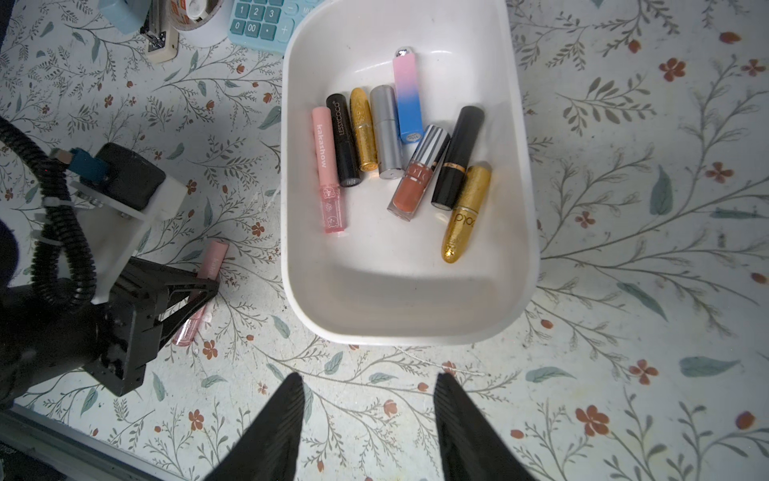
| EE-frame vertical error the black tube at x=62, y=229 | up: 2.4 centimeters |
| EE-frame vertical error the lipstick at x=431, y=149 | up: 4.7 centimeters |
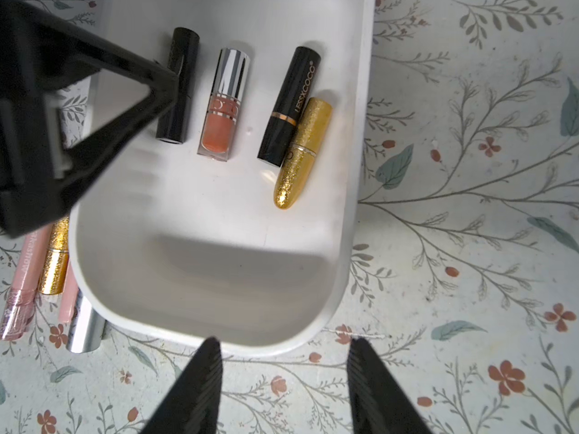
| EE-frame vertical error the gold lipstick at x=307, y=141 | up: 1.7 centimeters |
